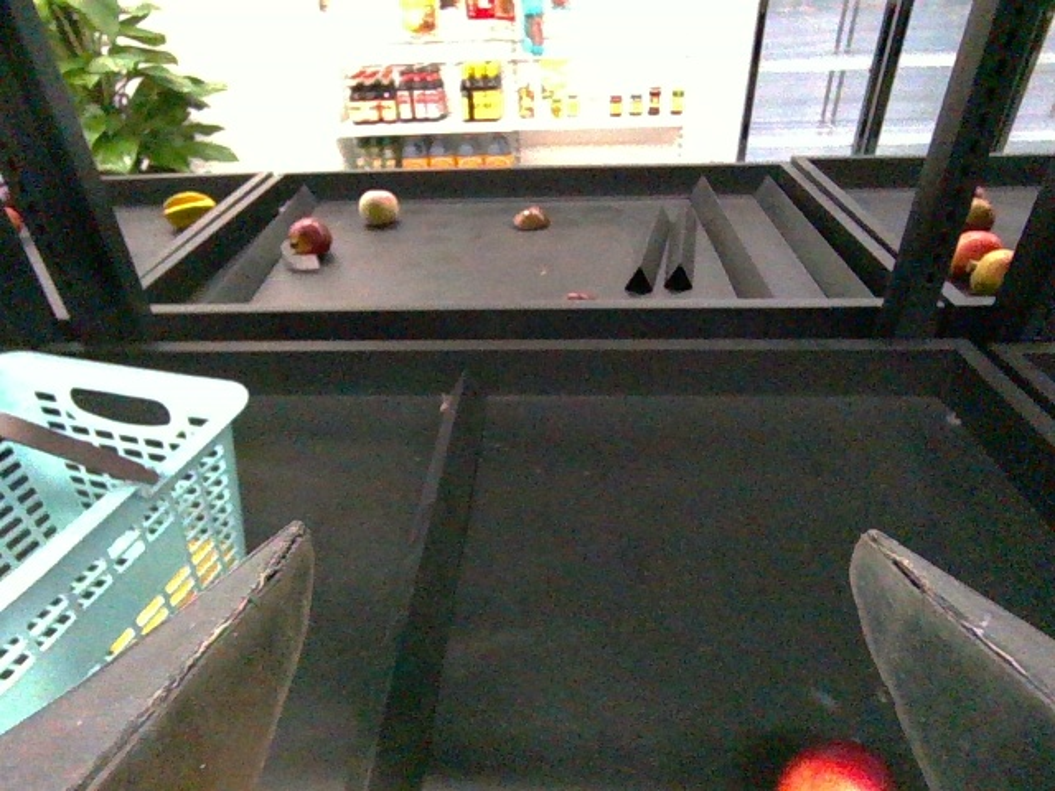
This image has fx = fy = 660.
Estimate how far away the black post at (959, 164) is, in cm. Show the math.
Actual size ≈ 5.9 cm
Opposite edges: (928, 154), (982, 173)
Size in pixels = sqrt((982 - 928)^2 + (173 - 154)^2) = 57 px
Depth = focal length * actual size / size in pixels = 660 * 5.9 / 57 = 68.3 cm
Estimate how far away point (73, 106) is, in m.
0.770
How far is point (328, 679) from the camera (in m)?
0.521
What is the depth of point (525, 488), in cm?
71.0
